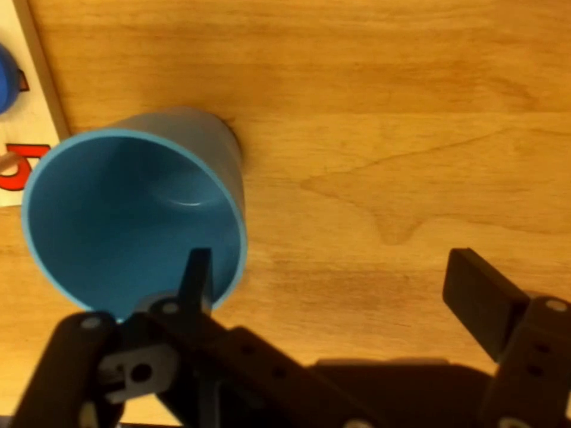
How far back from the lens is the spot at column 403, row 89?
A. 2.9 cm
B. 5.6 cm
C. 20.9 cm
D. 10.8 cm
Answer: C.
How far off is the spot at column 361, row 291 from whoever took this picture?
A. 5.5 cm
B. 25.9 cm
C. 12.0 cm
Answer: B.
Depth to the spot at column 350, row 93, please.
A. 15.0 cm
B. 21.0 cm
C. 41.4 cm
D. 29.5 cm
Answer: B.
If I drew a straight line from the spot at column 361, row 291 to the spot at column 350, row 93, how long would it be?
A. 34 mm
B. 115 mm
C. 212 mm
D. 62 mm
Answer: B.
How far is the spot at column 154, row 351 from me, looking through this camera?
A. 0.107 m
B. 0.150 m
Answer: A.
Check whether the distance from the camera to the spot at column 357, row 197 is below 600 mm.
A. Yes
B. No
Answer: A.
